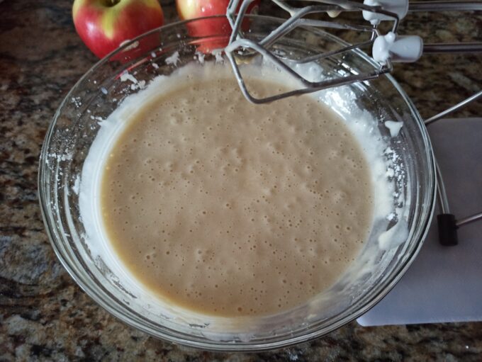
### Does a 30cm opening suffice to grasp the bowl rim across its width? Format: JSON
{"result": true}

### Before the grasp: does the glass mixing bowl fit within a 15cm grip aperture? Format: JSON
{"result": false}

### Give me the depth of the glass mixing bowl. Answer in centimeters. Format: JSON
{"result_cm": 43.6}

